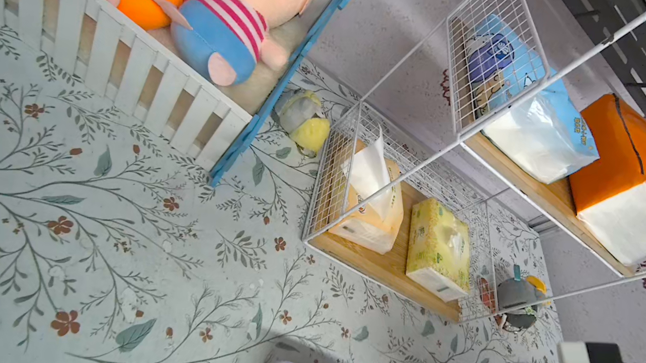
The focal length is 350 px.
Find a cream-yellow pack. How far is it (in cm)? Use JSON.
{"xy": [440, 234], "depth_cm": 53.0}
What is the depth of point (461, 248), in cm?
54.7
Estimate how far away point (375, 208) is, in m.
0.457
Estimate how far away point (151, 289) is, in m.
0.320
